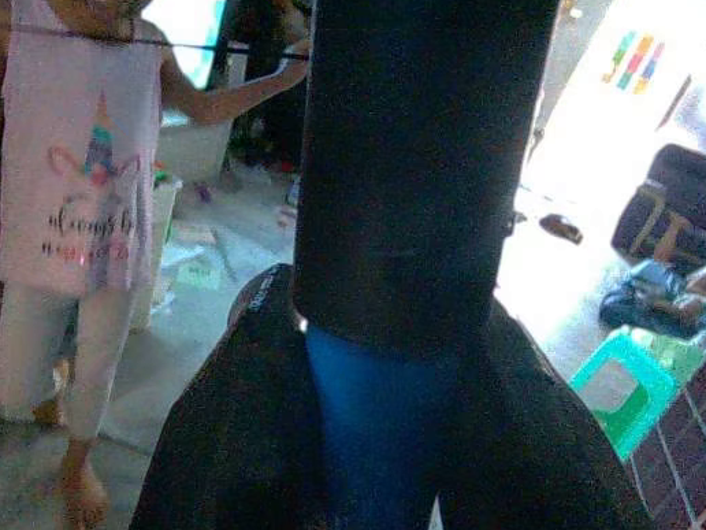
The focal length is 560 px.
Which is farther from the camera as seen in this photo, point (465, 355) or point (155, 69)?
point (155, 69)

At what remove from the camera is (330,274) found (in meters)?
0.062

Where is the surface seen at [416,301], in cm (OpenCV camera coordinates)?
(0.7, 0.4, 6.1)

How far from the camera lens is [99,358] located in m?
0.860

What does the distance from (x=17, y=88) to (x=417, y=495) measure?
75.2 centimetres

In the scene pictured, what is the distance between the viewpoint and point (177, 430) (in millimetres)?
60

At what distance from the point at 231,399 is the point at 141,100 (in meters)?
0.754

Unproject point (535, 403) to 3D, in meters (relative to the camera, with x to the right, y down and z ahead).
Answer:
(0.021, 0.016, 0.063)

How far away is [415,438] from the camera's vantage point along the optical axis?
0.068m

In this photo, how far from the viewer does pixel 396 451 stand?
0.223ft

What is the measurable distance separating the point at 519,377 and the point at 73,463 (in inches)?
41.88

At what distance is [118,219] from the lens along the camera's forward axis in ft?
2.443

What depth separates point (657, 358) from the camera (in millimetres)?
1301

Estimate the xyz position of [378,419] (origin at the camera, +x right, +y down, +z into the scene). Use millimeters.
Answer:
(3, 18, 66)

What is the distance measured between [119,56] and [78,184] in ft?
0.558

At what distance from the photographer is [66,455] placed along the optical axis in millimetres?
946

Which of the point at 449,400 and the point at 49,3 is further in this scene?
the point at 49,3

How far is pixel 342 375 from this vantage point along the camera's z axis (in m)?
0.066

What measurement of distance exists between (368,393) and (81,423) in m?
1.009

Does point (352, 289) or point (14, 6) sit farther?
point (14, 6)
